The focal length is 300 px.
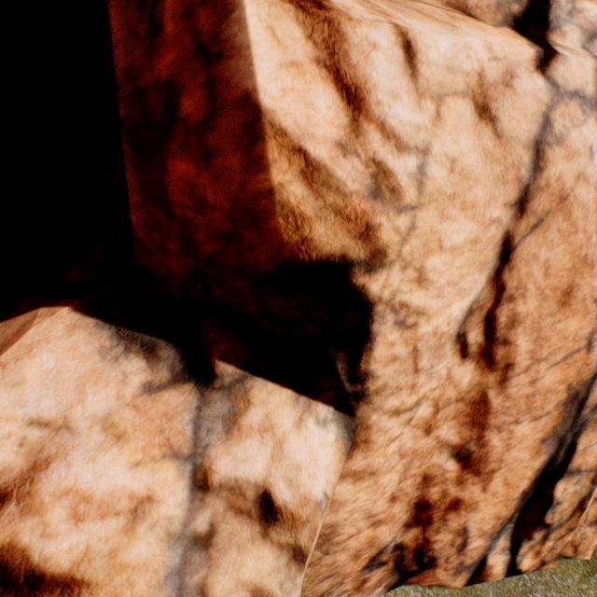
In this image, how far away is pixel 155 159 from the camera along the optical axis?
192 cm

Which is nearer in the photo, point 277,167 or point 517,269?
point 277,167

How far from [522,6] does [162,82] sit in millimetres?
3624

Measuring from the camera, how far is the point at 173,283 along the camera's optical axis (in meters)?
2.38

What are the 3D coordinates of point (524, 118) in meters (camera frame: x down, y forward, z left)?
(-1.51, 2.52, -1.91)

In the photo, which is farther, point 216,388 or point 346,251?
point 216,388

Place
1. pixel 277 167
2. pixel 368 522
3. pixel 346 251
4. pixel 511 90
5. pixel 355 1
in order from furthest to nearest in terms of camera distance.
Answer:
1. pixel 368 522
2. pixel 511 90
3. pixel 355 1
4. pixel 346 251
5. pixel 277 167

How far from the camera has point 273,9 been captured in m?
1.70

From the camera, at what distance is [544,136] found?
2619mm

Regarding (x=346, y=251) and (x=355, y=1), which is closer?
(x=346, y=251)

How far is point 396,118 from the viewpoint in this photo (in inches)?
79.9

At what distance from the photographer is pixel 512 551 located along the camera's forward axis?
5238mm

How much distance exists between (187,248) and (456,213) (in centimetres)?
205

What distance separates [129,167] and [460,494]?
5.38 meters

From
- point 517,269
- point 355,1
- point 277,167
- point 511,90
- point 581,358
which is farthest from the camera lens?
point 581,358

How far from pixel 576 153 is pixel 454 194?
65.0 inches

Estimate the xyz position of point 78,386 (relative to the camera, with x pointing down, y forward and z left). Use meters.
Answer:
(0.58, 1.96, 1.45)

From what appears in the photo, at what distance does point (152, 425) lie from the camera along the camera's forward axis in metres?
1.98

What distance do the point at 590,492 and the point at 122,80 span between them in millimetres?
8684

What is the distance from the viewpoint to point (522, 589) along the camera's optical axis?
5465 millimetres

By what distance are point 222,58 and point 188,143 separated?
1.65 feet

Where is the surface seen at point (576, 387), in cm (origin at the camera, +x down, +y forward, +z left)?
(121, 406, -379)

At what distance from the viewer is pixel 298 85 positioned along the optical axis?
176 centimetres
